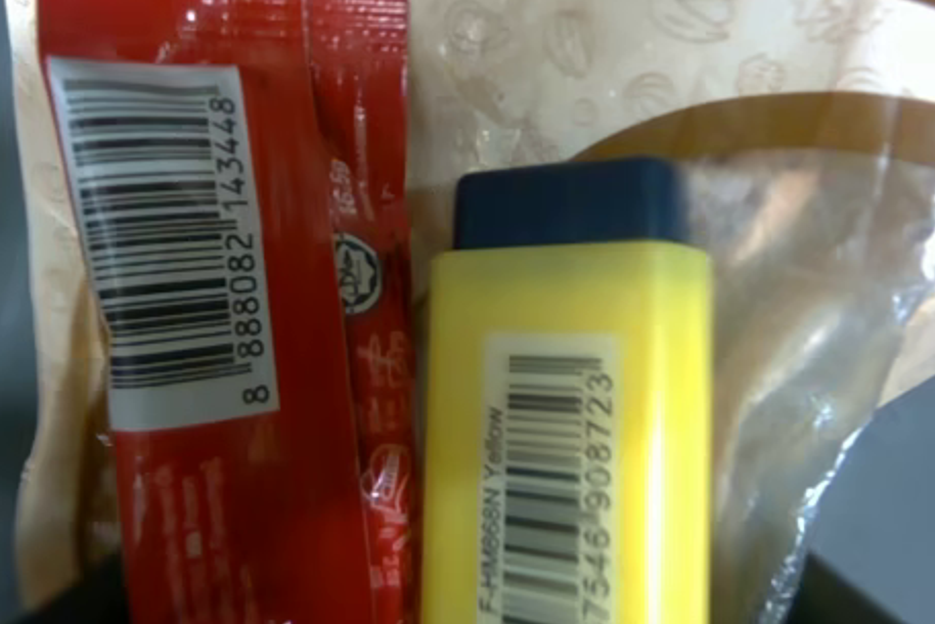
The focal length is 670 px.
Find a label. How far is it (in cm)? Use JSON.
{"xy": [551, 442], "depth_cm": 6.1}
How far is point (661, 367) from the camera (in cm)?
6.0
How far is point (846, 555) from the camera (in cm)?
9.8
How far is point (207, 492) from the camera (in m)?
0.06
